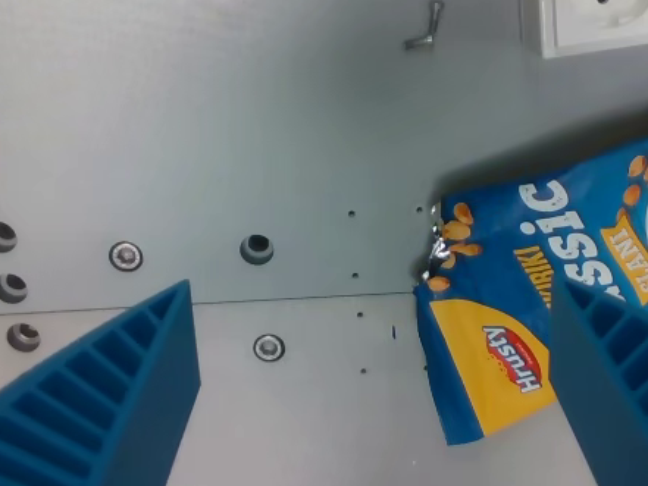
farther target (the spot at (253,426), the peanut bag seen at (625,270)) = the spot at (253,426)
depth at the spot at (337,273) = 55.9 centimeters
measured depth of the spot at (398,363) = 58.7 centimeters
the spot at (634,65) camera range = 49.8 centimeters
